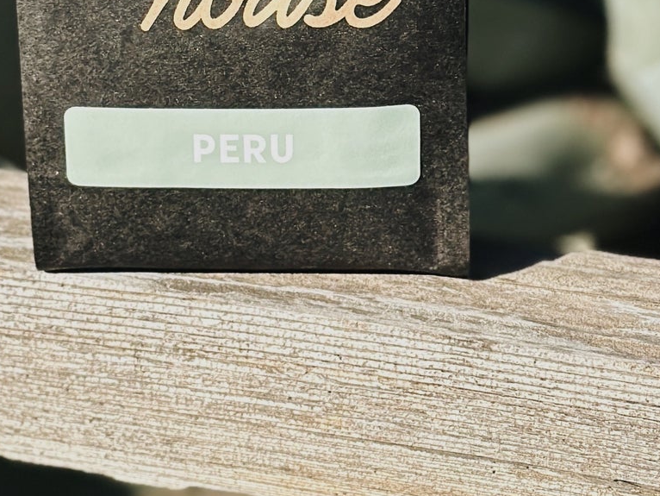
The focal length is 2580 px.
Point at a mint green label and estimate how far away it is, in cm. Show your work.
Location: (244, 149)
Endpoints: (65, 149), (419, 145)
Span in the image = √((419 - 65)² + (149 - 145)²) = 354 px
Actual span ≈ 11.4 cm
Depth = focal length · actual span / span in the image = 2580 · 11.4 / 354 = 83.1 cm
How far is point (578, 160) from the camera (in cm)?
126.9
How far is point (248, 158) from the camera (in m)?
0.83
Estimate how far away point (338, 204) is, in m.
0.84
